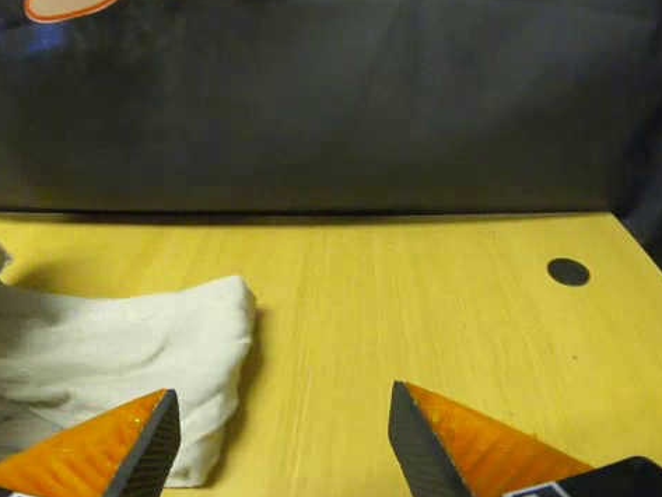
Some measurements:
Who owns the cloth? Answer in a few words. Can't tell from the photo
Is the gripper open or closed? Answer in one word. Open
Tell which is farther away: the spot at pixel <184, 359> or the spot at pixel <496, 279>. Answer in a sentence. Comparing the spot at pixel <496, 279> and the spot at pixel <184, 359>, the more distant object is the spot at pixel <496, 279>.
How far away from the viewer does the spot at pixel <273, 216> sit? Give it in mm. Answer in a sentence. The spot at pixel <273, 216> sits 587 mm from the camera.
Where along the depth axis is the yellow wooden table at <444, 324>, counting from the camera? Give it in mm. Answer in a sentence. The depth of the yellow wooden table at <444, 324> is 429 mm.
i need the depth for the point at <38, 352>
Give it in mm. Answer in a sentence. The depth of the point at <38, 352> is 333 mm.
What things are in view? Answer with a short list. Wooden surface, pale cloth, dark backdrop, orange gripper fingers
